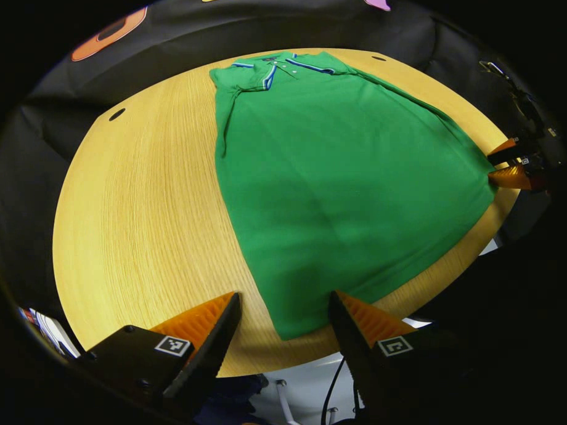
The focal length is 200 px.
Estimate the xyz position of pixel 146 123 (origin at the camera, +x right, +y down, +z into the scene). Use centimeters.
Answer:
(-25.0, -18.7, 26.1)

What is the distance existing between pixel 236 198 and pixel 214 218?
2.8 centimetres

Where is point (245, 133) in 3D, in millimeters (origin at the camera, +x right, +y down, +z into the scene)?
(-44, -103, 208)

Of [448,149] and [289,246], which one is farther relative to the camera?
[448,149]

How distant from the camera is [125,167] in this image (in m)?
0.212

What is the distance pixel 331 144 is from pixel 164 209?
18.9 cm

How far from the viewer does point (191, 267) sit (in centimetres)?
14.9

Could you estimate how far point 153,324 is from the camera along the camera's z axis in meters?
0.126

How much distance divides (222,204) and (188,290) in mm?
92

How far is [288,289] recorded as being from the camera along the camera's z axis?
0.448ft

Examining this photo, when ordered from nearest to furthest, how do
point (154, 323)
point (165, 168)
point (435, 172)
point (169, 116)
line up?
1. point (154, 323)
2. point (435, 172)
3. point (165, 168)
4. point (169, 116)

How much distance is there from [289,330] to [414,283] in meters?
0.114

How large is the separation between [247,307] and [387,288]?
11.3cm

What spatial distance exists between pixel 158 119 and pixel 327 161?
0.301 metres

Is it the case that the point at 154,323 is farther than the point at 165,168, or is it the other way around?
the point at 165,168

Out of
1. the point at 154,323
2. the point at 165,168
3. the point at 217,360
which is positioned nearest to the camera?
the point at 217,360

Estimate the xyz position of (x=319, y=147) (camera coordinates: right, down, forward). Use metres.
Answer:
(0.037, -0.076, 0.191)

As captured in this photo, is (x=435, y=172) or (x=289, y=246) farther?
(x=435, y=172)

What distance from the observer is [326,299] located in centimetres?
13.3

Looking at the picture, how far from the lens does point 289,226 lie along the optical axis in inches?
6.15

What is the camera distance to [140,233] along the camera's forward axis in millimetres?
165

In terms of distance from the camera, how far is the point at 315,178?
0.573 feet

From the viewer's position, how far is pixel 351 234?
0.493 ft
